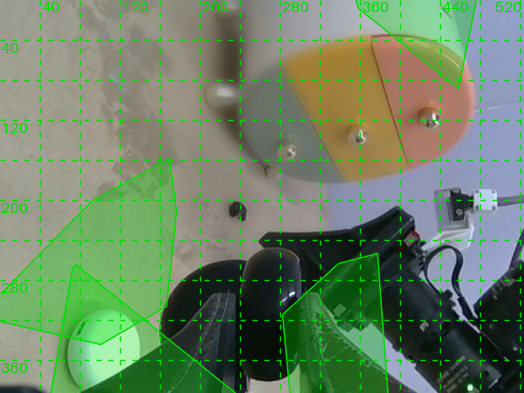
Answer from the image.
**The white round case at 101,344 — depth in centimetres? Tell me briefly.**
27.5 cm from the camera.

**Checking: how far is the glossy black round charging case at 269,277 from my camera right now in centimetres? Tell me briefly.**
Approximately 14.5 cm.

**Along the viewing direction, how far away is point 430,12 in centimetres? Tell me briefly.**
The depth is 42.3 cm.

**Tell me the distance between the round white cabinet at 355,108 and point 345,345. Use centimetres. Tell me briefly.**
roughly 39.6 cm

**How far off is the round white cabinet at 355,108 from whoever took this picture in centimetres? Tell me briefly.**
It's about 46.8 cm away.

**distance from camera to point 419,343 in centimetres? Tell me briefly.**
Roughly 35.7 cm.

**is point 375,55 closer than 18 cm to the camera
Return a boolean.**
false

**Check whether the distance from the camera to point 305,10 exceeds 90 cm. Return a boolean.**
false

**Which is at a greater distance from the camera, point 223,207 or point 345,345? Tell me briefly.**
Point 223,207 sits farther back.

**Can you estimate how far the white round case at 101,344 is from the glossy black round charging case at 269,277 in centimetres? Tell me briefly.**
The distance is about 17.2 cm.

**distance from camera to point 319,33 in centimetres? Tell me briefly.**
It's 41.9 cm away.

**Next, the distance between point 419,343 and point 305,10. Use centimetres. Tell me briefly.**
Somewhere around 30.8 cm.

